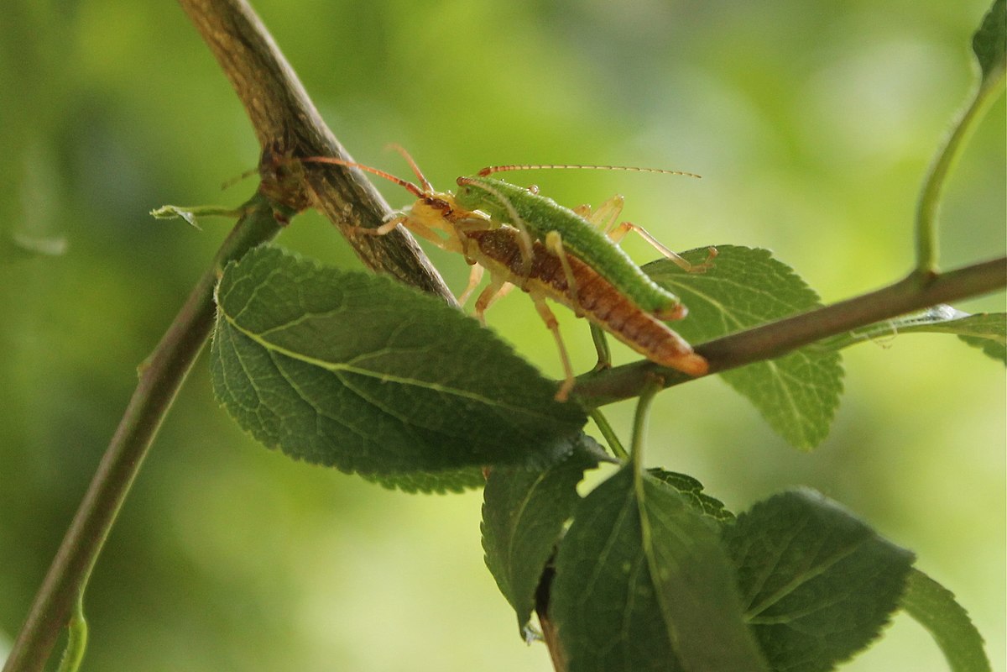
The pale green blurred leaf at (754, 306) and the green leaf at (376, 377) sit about 2.8 cm from each other.
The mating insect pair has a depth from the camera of 9.3 cm.
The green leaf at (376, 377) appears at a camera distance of 7.5 cm.
